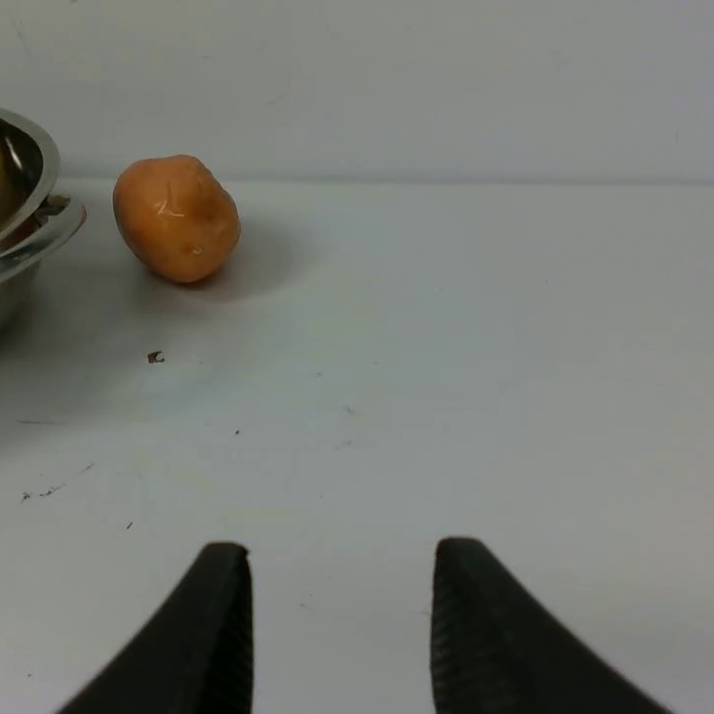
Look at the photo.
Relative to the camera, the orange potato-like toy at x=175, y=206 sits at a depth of 44 cm.
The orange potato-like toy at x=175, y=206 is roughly 7 cm across.
